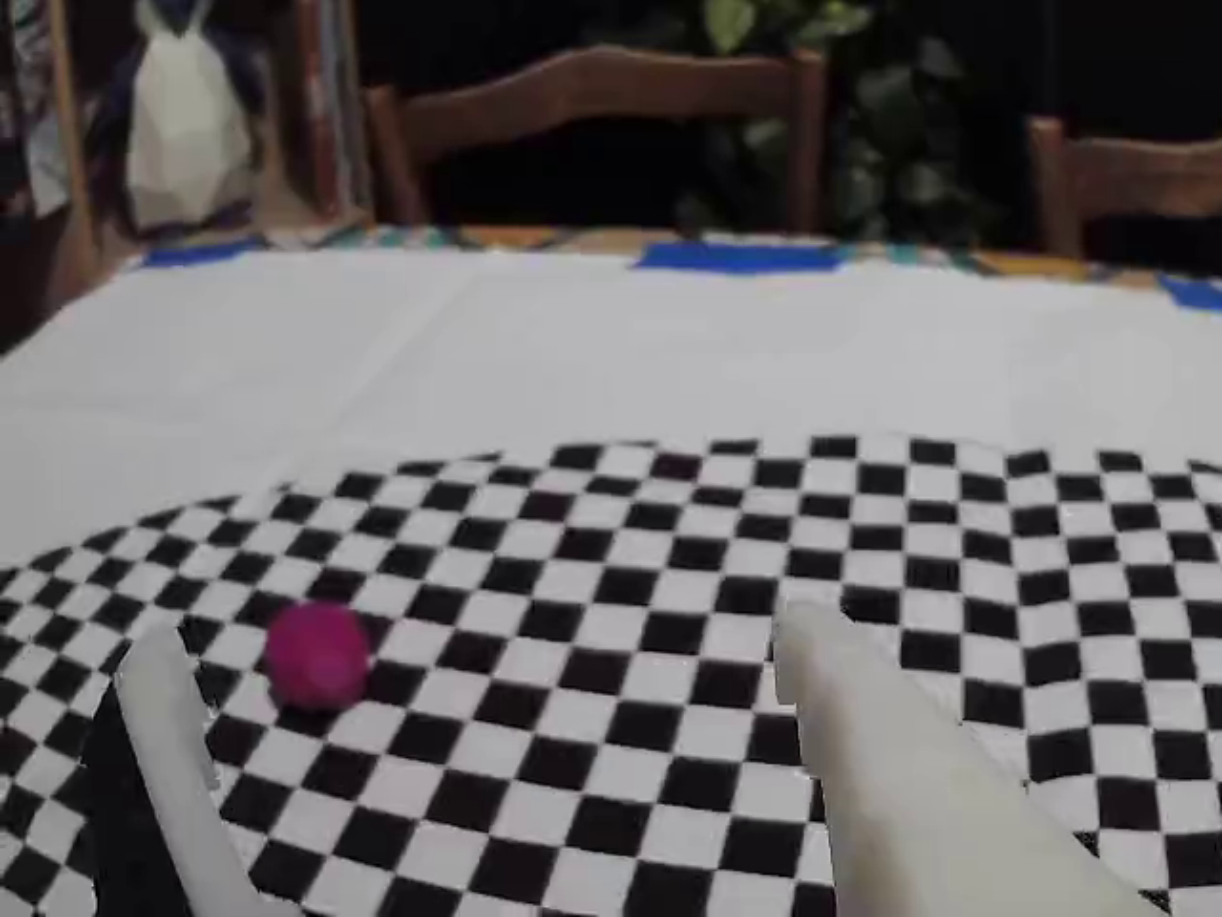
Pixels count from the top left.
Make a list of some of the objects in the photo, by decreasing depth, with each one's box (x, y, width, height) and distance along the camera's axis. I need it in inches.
- penguin figurine: [88, 0, 175, 237], 44.7 in
- green leafy plant: [594, 0, 403, 246], 38.6 in
- wooden chair: [365, 46, 462, 187], 29.6 in
- blue tape: [141, 237, 121, 32], 26.8 in
- wooden chair: [1027, 118, 195, 140], 25.0 in
- blue tape: [634, 243, 210, 32], 23.8 in
- white tablecloth: [0, 250, 1222, 315], 19.2 in
- checkered cloth: [0, 437, 1222, 478], 11.8 in
- magenta ball: [265, 602, 104, 109], 11.0 in

